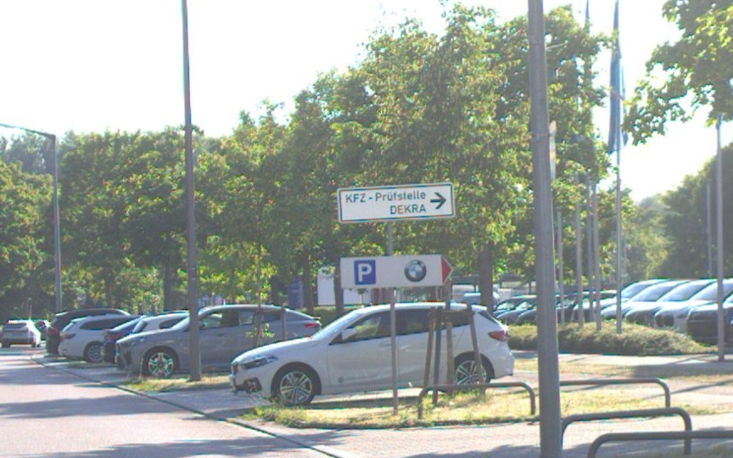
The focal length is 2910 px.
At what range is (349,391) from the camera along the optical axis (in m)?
43.6

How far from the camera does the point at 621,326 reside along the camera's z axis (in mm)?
68971

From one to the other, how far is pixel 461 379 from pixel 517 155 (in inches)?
122

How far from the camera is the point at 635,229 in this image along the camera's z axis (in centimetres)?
7546

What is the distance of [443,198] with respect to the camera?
123 feet

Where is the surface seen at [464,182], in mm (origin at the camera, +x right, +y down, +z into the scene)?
(1269, -593, 37592)

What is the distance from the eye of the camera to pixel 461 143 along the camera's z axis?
38.6 metres

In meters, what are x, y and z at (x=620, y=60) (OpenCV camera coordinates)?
(5.38, -3.54, 61.83)

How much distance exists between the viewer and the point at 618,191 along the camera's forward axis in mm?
69191

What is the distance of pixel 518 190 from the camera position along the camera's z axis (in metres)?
39.4

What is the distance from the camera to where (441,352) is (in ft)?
144

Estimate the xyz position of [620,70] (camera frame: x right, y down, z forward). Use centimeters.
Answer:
(539, -334, 6188)

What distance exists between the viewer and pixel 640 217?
67.4m
